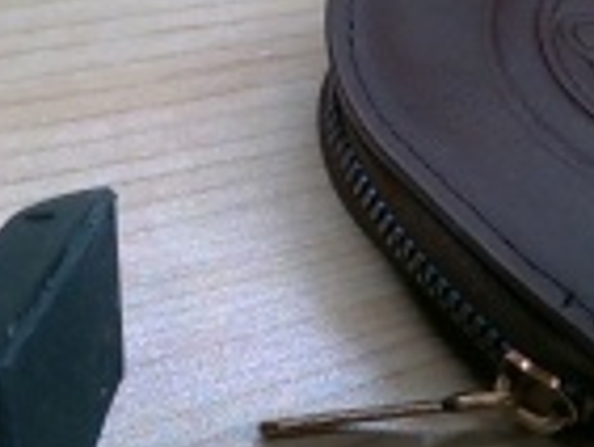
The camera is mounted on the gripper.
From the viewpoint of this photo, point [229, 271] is 139 mm away.
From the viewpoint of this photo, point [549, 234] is 119 mm away.
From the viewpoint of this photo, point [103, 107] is 154 mm away.
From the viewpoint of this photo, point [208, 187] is 147 mm away.
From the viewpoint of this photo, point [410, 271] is 143 mm away.
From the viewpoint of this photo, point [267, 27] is 170 mm away.
